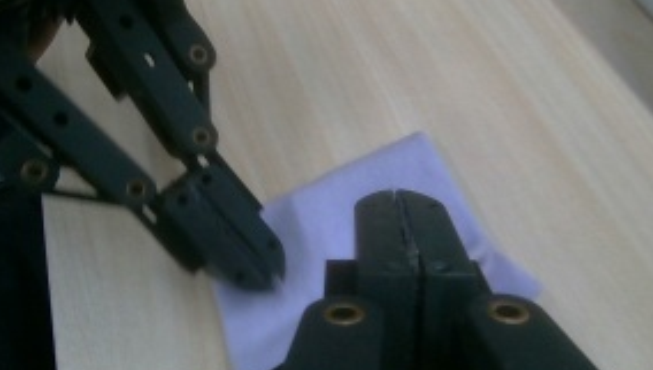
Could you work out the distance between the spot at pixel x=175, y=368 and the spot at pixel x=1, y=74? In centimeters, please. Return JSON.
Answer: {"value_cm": 9.7}
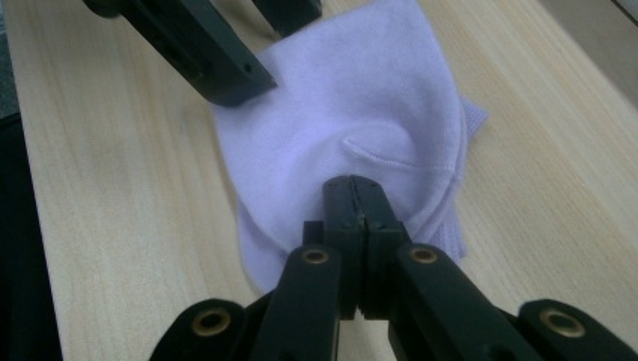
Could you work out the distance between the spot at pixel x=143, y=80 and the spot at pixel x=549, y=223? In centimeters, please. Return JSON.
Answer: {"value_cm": 16.8}
